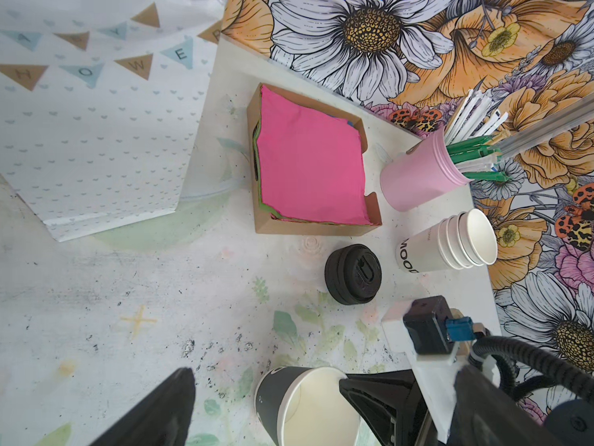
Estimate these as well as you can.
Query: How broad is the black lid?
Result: roughly 96 millimetres
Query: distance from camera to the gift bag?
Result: roughly 155 millimetres
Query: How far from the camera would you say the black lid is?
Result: roughly 413 millimetres
